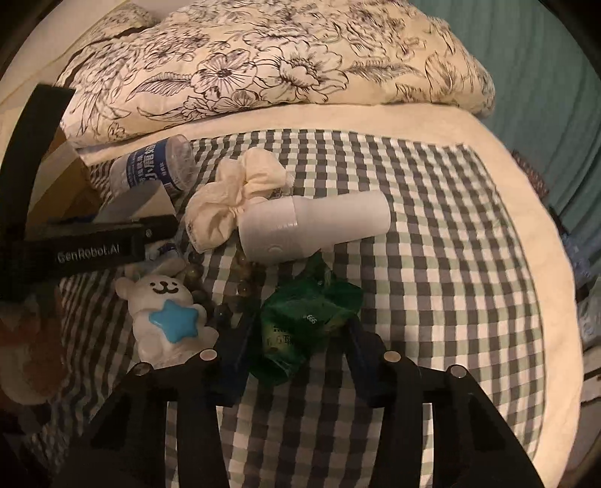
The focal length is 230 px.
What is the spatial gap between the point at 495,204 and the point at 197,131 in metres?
0.388

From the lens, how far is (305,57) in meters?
0.246

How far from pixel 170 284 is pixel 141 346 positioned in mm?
44

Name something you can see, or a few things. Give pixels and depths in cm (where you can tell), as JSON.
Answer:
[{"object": "teal curtain", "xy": [545, 56]}, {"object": "blue star", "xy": [165, 312], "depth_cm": 10.8}, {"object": "checked cloth", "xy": [432, 282], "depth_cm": 13.9}, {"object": "bead string", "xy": [228, 304]}, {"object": "green crinkled packet", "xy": [301, 319], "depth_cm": 10.3}]

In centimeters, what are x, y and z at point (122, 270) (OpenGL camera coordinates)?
(-16.6, -1.7, -17.0)

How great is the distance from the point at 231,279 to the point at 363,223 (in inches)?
3.91

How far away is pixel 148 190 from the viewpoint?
16.5cm

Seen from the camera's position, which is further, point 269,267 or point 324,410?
point 269,267

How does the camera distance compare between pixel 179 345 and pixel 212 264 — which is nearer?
pixel 179 345

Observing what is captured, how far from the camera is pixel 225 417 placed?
10.8 cm

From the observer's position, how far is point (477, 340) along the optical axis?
0.113m

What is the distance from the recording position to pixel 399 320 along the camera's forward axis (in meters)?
0.130

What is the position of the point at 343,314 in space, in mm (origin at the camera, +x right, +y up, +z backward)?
(20, -29, -105)

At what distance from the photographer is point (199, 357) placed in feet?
0.245

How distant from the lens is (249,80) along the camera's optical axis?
260 millimetres

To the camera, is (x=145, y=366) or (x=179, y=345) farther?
(x=179, y=345)

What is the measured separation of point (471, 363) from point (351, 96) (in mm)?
362

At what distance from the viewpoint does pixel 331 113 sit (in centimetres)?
28.7
